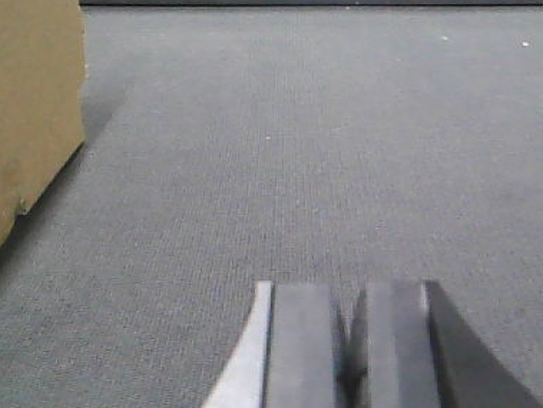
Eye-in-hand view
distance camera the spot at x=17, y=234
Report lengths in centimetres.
45.2 centimetres.

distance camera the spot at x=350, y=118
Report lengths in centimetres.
60.5 centimetres.

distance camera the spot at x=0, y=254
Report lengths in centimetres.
43.1 centimetres.

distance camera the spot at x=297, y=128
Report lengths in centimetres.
58.9 centimetres.

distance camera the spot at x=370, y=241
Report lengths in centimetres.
42.7 centimetres.

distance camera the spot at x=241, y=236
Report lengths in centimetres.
43.8 centimetres.

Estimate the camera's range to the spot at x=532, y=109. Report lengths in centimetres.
60.9 centimetres.

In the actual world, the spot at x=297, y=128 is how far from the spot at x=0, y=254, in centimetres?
25.3 centimetres.

